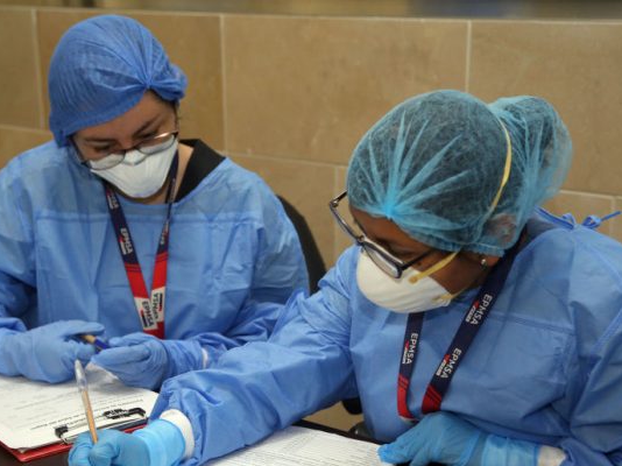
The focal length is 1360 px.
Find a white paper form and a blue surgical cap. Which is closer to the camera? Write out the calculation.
White paper form: pixel (34, 403), depth ~ 171.6 cm
Blue surgical cap: pixel (461, 168), depth ~ 145.1 cm
Compare the depths: 145.1 < 171.6
Closer: blue surgical cap
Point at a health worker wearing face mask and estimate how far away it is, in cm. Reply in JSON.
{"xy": [114, 232], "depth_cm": 191.5}
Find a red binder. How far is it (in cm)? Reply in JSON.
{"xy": [32, 451], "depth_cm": 159.3}
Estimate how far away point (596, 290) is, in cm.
150.6
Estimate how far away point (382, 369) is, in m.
1.633
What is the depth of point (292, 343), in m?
1.679
